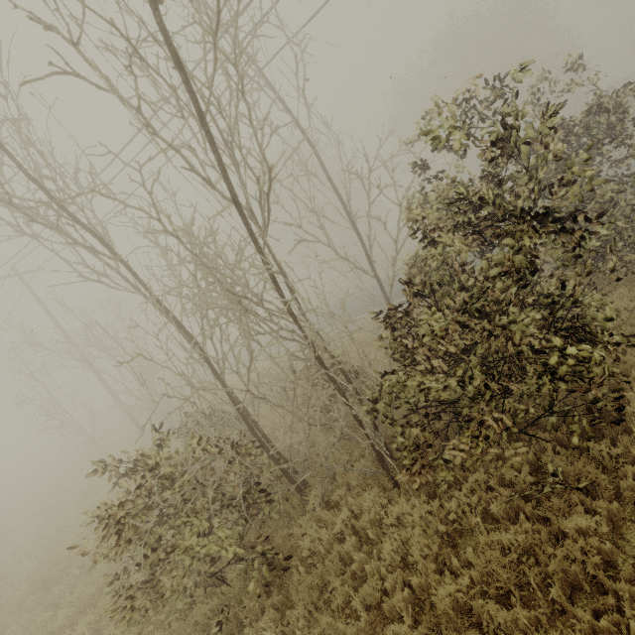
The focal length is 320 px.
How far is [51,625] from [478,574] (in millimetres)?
10058

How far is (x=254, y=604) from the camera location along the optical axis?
5.70 metres

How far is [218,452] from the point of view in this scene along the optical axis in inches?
221

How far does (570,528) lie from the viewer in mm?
4207

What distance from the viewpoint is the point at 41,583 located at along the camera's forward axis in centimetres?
1000

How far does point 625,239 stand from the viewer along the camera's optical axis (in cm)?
745

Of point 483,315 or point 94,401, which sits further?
point 94,401

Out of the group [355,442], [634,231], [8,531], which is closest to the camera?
[355,442]

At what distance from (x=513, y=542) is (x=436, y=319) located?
329cm

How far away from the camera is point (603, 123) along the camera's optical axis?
6906 millimetres

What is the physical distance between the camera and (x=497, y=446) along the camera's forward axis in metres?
5.83

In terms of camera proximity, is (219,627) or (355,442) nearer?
(219,627)

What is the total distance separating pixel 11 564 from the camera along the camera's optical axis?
43.7ft

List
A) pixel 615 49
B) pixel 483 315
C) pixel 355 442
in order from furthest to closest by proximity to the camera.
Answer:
pixel 615 49, pixel 355 442, pixel 483 315

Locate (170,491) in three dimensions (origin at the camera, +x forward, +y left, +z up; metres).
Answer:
(5.36, 2.49, -2.94)

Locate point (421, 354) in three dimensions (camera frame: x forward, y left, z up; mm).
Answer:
(5148, -1681, -603)

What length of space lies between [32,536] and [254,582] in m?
16.1

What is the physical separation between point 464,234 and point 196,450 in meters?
5.49

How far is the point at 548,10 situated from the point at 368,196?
31.8 m

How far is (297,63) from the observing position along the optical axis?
27.7ft

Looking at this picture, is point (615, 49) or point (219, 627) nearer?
point (219, 627)
